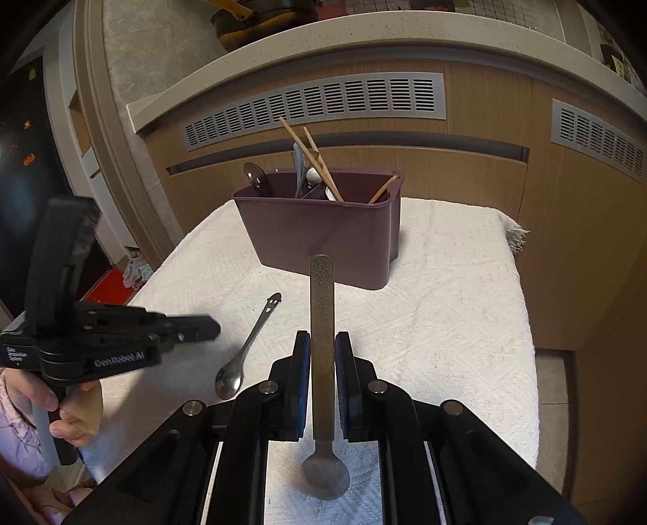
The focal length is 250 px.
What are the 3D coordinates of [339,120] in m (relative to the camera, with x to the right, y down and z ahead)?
(0.029, -0.265, 0.368)

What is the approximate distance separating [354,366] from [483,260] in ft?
0.872

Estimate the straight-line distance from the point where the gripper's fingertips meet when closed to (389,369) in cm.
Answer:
9.7

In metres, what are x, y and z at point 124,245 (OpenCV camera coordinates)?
(-1.607, -0.235, 1.543)

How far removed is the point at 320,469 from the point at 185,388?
6.97 inches

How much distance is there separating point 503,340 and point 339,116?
15.86 inches

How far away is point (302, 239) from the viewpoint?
26.2cm

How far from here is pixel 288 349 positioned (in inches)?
9.02

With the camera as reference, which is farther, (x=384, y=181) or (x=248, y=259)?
(x=248, y=259)

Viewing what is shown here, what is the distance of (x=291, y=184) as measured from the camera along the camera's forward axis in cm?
30.8

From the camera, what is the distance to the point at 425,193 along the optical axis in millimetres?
399

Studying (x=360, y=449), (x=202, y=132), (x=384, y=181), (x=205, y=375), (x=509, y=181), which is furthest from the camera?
(x=202, y=132)

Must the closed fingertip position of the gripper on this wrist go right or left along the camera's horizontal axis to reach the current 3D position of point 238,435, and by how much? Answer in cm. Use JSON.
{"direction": "left", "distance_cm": 2.4}

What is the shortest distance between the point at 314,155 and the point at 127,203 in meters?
0.657

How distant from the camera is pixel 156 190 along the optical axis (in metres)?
0.632

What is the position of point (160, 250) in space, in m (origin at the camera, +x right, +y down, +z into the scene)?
(-0.527, -0.076, 0.688)

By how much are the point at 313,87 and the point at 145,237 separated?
665mm

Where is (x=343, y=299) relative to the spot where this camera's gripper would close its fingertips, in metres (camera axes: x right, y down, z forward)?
(0.022, -0.009, 0.135)

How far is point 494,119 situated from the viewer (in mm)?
260

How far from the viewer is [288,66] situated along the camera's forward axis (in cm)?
32.1

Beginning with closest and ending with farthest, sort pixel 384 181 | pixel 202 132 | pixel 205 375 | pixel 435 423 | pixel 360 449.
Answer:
pixel 435 423 → pixel 360 449 → pixel 205 375 → pixel 384 181 → pixel 202 132

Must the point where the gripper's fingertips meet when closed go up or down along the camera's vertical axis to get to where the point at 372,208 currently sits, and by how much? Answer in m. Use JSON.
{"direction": "up", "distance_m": 0.091}

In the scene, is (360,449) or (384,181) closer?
(360,449)

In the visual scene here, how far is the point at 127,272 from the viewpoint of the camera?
134.0cm

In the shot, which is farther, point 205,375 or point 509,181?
point 509,181

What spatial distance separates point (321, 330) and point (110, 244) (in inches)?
86.64

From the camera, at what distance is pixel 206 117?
0.438m
